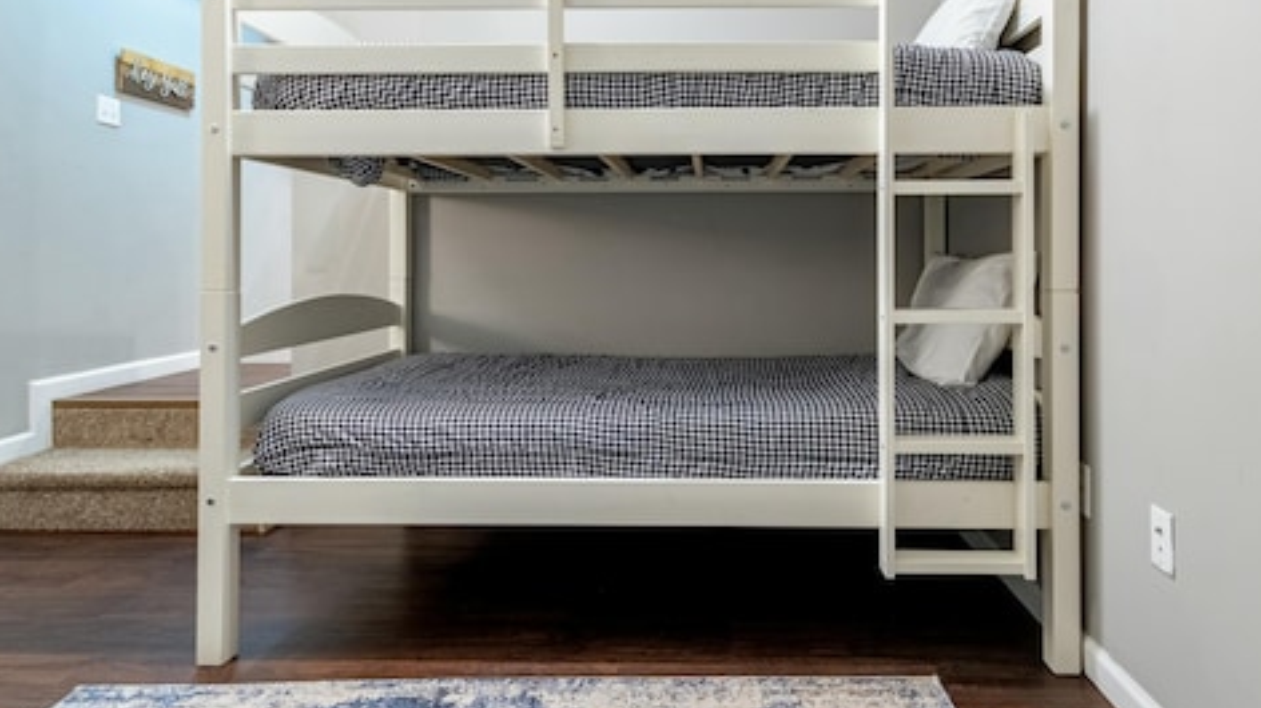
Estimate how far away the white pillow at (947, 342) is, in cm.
195.4
